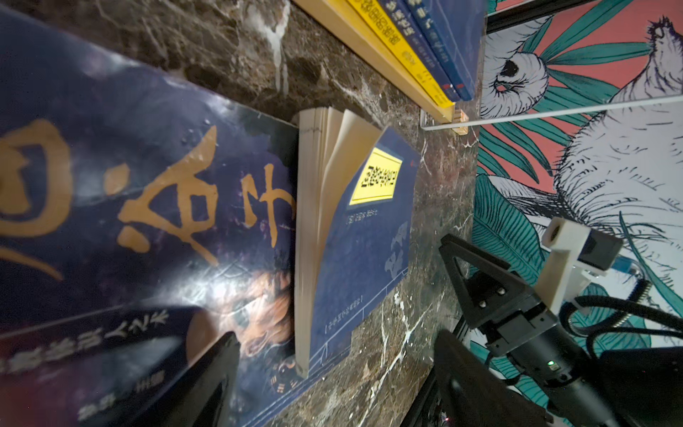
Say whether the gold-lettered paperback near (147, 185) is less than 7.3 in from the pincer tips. Yes.
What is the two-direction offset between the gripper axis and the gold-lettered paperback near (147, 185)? 2.2 in to the left, then 2.4 in up.
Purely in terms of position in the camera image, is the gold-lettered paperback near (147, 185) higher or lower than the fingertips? Higher.
